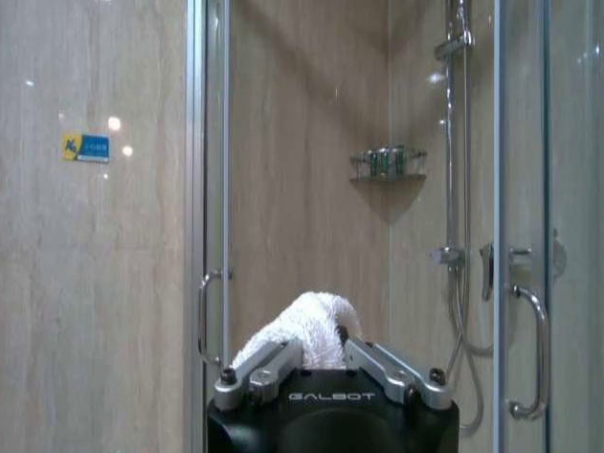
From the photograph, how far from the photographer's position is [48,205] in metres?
0.919

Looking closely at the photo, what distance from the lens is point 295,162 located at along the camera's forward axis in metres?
1.223

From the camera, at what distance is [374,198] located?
53.35 inches

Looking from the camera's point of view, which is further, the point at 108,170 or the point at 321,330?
the point at 108,170

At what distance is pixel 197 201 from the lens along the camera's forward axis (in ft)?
3.434

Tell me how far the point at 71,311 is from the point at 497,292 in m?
1.100

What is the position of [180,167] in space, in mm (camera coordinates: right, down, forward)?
(-410, -151, 1057)

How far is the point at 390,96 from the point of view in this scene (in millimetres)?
1387

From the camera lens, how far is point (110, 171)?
3.217 ft

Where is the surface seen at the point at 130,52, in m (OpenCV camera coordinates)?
(-0.552, -0.421, 1.010)

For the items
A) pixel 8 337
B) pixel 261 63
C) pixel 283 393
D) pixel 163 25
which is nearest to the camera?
pixel 283 393

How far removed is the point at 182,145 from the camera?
1061mm

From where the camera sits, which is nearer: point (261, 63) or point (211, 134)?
point (211, 134)

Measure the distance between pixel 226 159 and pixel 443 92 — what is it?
33.09 inches

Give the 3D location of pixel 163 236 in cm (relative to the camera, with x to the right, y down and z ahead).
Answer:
(-45.9, 2.4, 103.3)

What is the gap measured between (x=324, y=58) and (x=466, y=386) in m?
1.045

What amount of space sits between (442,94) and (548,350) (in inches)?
33.98

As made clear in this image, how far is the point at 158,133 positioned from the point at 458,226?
40.35 inches

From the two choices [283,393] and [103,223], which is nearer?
[283,393]

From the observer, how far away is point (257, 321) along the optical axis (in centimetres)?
115.1

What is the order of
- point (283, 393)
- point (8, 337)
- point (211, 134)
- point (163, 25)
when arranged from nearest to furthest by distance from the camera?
point (283, 393), point (211, 134), point (8, 337), point (163, 25)

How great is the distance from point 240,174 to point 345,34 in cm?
64.6

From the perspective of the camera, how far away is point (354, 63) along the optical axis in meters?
1.331
